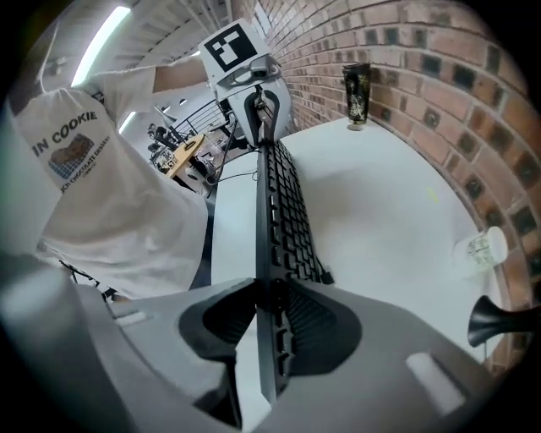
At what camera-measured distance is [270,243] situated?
12.4 cm

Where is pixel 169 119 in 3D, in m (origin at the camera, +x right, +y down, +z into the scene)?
(-0.902, -0.849, 0.786)

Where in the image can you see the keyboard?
[284,203]

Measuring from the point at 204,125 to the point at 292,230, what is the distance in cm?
521.1

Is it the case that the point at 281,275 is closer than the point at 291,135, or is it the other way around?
the point at 281,275

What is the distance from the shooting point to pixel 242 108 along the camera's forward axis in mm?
174

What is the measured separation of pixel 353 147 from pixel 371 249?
277 millimetres

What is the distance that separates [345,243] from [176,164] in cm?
126.4

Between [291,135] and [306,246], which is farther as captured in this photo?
[291,135]

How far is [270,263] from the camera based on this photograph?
0.382ft

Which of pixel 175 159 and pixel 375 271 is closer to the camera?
pixel 375 271

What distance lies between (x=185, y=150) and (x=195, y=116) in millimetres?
4041

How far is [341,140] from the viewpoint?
1.046 feet

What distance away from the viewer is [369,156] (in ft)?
0.85

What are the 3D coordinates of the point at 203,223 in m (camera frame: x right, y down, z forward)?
(-0.182, 0.022, 0.317)

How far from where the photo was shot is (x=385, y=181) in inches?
8.46

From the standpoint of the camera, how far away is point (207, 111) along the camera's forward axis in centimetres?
327.4

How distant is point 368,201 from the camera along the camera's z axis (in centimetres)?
21.2
